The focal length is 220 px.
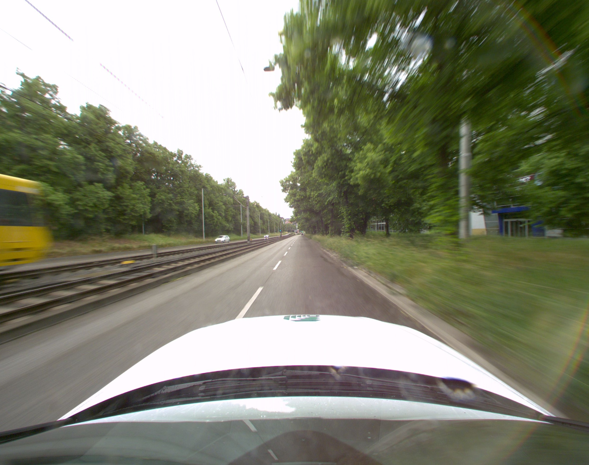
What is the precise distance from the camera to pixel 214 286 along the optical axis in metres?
6.38

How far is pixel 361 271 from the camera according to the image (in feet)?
25.5

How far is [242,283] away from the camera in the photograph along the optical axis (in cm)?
675

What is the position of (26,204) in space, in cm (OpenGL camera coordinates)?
(-956, 94, -773)

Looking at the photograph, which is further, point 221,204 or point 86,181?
point 221,204

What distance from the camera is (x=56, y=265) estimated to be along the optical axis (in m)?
12.3

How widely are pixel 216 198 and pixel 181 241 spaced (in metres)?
27.6

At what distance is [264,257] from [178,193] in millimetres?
31532

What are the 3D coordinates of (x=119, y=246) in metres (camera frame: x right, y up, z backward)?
(-18.64, -1.63, -22.97)

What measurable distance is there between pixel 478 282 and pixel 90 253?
2697cm

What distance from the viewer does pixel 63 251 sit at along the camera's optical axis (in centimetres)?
893

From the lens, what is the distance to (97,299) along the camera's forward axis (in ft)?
15.3

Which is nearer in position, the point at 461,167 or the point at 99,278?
the point at 99,278

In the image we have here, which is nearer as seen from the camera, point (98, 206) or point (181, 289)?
point (181, 289)

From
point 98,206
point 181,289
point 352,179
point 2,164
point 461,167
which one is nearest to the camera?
point 181,289

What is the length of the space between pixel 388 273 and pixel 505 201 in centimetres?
1194

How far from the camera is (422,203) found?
60.0 feet

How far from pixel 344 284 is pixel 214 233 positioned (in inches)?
2004

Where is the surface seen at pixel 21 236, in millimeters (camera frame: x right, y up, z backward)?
(-9527, -163, -7576)

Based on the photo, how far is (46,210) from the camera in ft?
27.5

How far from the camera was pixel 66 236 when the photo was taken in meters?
9.07

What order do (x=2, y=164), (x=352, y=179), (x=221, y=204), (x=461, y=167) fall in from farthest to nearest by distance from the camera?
(x=221, y=204), (x=2, y=164), (x=352, y=179), (x=461, y=167)

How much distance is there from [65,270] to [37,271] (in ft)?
5.18
